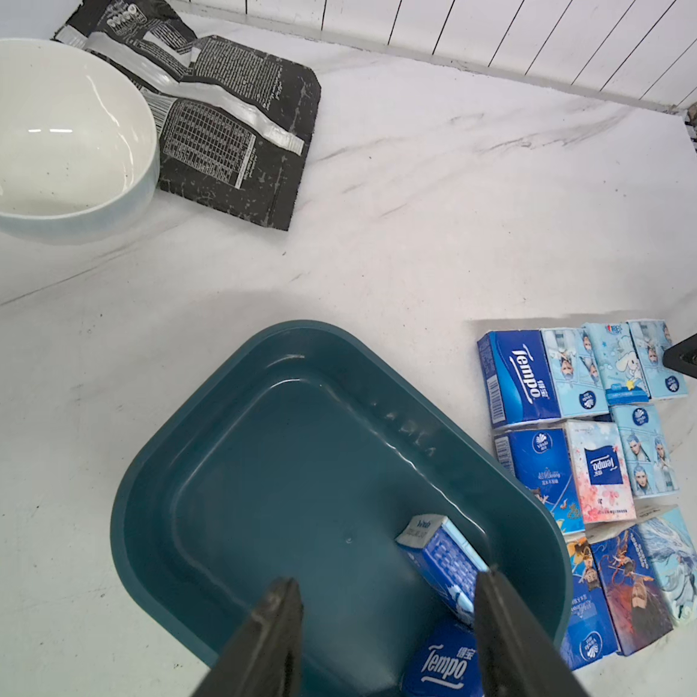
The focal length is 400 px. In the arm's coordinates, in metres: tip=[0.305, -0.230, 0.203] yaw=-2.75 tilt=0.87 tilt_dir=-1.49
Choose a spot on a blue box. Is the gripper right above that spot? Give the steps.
Blue box: at (511, 351)
Spot straight below the gripper: (280, 545)
Gap right in the image ~ 0.170 m
Gap up in the image ~ 0.133 m
Image right, in the arm's axes = (cos(yaw), sin(yaw)) = (cos(-2.75), sin(-2.75)) = (-0.924, -0.382)
Image up, in the arm's axes = (-sin(yaw), cos(yaw)) = (0.382, -0.924)
Move = gap right * image right + gap up * image up = 0.170 * (-0.924, -0.382) + 0.133 * (0.382, -0.924) = (-0.106, -0.188) m
Goal = tip + move = (0.305, -0.230) + (-0.106, -0.188) = (0.199, -0.418) m
Distance to move = sqrt((-0.106)**2 + (-0.188)**2) = 0.216 m
Lined up (within 0.02 m)? 0.216 >= 0.02, so no
